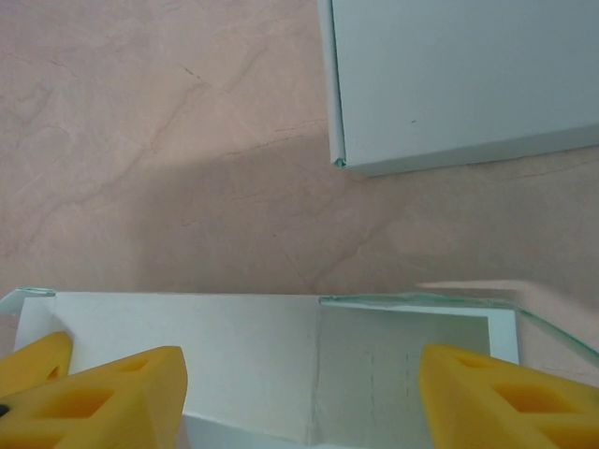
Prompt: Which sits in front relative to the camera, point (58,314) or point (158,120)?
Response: Point (58,314).

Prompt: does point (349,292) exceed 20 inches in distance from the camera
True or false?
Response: False.

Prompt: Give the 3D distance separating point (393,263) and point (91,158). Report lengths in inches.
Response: 11.3 inches.

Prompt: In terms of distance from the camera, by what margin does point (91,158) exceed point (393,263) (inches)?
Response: 5.2 inches.

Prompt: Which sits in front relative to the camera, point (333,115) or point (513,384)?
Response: Point (513,384).

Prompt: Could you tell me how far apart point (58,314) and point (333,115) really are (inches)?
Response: 6.3 inches.

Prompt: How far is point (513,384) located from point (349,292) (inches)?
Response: 5.8 inches.

